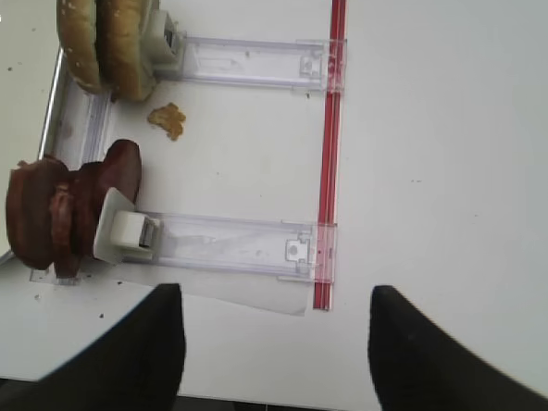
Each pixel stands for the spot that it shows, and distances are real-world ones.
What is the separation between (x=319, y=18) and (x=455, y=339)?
23.7 cm

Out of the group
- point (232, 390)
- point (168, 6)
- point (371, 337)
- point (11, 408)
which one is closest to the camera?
point (11, 408)

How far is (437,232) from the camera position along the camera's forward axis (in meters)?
0.295

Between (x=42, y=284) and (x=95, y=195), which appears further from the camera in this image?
(x=42, y=284)

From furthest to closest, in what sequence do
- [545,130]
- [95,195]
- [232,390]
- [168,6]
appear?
[168,6] > [545,130] > [232,390] > [95,195]

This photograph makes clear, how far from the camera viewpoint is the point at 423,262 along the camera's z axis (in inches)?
11.48

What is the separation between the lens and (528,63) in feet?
1.041

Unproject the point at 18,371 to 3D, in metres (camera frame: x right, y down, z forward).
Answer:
(-0.158, 0.102, 0.284)

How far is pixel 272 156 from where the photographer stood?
308 millimetres

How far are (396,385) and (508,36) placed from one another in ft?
1.032

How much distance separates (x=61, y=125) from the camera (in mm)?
317

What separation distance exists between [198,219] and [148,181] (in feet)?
0.143

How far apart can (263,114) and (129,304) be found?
154 mm

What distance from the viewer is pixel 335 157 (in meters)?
0.307

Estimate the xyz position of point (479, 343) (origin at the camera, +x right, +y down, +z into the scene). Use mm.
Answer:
(126, 85, 281)

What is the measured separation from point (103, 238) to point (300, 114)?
0.154m

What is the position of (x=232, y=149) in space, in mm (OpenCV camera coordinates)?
(-28, -39, 310)

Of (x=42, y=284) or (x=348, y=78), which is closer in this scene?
(x=42, y=284)

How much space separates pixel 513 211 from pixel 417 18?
0.498 feet

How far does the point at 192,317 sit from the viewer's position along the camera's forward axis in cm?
28.8

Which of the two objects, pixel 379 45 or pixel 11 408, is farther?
pixel 379 45

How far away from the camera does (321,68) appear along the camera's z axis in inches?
12.61

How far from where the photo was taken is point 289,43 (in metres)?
0.325
